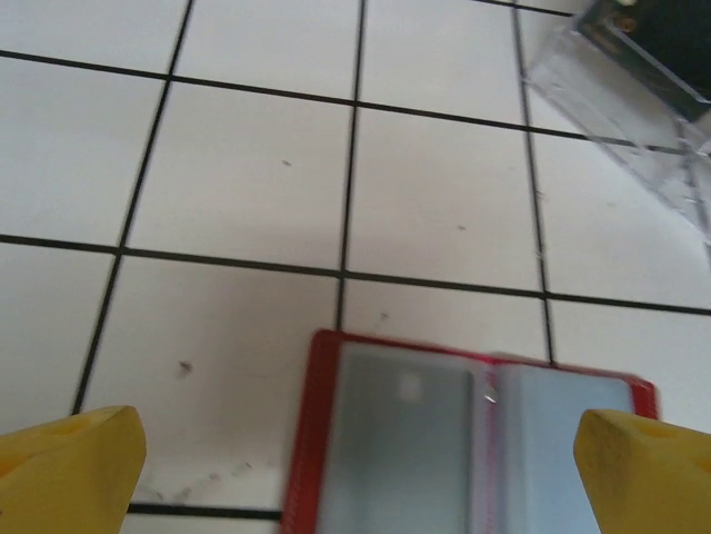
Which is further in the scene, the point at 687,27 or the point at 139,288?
the point at 687,27

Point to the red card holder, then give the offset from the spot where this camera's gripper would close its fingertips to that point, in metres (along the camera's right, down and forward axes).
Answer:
(443, 434), offset (0.036, 0.034, 0.087)

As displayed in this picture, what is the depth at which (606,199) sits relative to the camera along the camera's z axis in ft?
0.785

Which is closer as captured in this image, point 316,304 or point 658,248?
point 316,304

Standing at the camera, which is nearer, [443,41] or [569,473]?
[569,473]

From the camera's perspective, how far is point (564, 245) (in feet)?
0.738

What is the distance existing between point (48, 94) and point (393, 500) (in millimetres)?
249

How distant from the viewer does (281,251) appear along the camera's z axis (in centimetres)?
20.4

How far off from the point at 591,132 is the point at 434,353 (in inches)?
6.54

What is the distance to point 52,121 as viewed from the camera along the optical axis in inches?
8.35

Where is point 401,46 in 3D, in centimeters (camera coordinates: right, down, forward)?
(2.9, -13.3, 26.0)

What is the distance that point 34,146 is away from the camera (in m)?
0.206

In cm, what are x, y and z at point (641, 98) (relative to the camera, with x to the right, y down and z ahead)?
(16.8, -9.9, 25.3)

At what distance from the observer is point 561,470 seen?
0.182 metres

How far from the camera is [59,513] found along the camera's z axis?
0.230ft

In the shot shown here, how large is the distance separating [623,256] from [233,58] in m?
0.234

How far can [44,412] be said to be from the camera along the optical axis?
16.8cm

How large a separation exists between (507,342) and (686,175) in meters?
0.158
